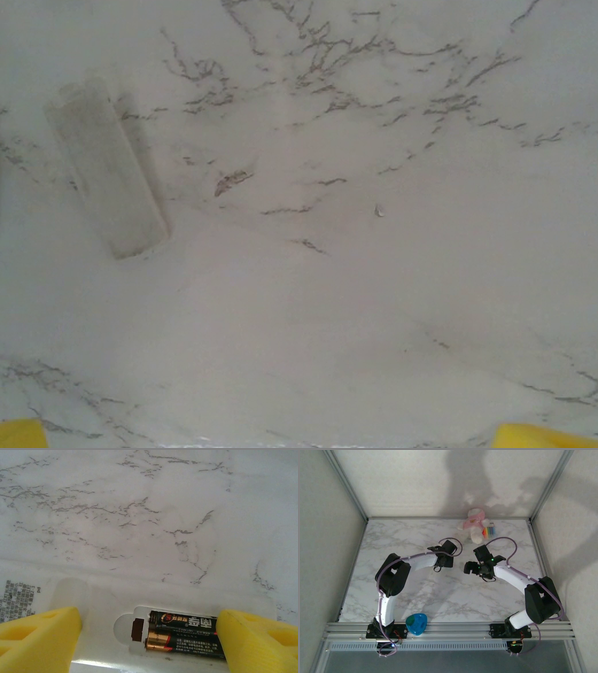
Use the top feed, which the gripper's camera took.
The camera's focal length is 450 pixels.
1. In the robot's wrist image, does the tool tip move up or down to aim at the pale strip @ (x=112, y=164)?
Head up to aim at the pale strip @ (x=112, y=164).
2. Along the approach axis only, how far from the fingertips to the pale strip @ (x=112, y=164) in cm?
Roughly 8.4 centimetres ahead of the tips.
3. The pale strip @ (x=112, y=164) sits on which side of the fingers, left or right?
Left, judging by the image.
